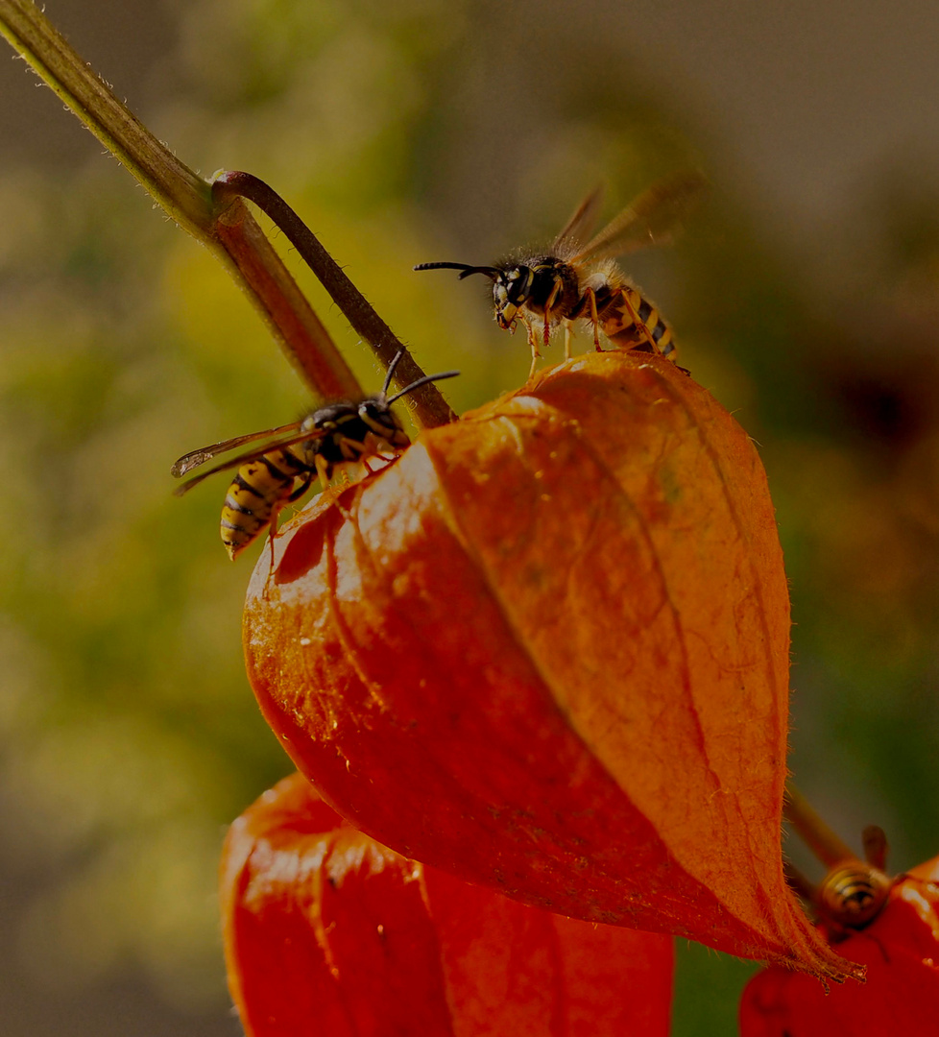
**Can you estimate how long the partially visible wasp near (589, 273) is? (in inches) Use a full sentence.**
The object referred to as the partially visible wasp near (589, 273) is roughly 0.7 inches long.

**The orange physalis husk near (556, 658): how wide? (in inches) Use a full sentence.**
From the image, the width of the orange physalis husk near (556, 658) is estimated at 1.5 inches.

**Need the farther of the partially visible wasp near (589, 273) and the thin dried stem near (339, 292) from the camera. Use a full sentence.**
Comparing the thin dried stem near (339, 292) and the partially visible wasp near (589, 273), the more distant object is the partially visible wasp.

